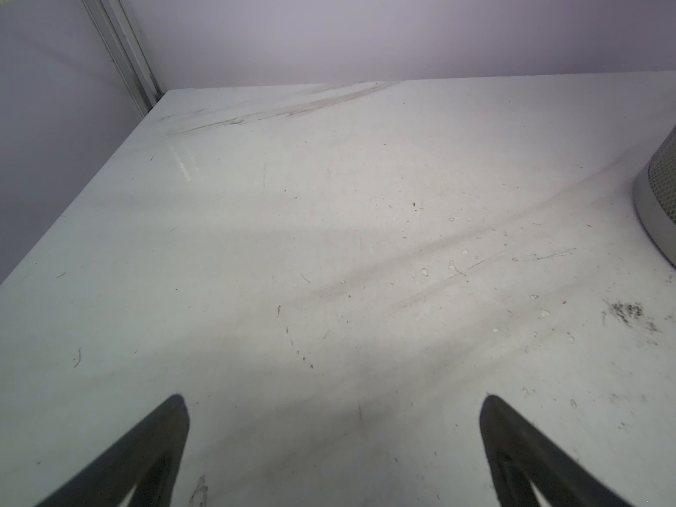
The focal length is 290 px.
Q: Hey, which is nearer the camera, pixel x=356, y=173 or pixel x=326, y=328?
(a) pixel x=326, y=328
(b) pixel x=356, y=173
A: (a)
Q: which is deeper pixel x=366, y=134 or pixel x=602, y=243
(a) pixel x=602, y=243
(b) pixel x=366, y=134
A: (b)
Q: What's the depth to pixel x=122, y=399?
(a) 5.7 centimeters
(b) 15.4 centimeters
(c) 9.4 centimeters
A: (b)
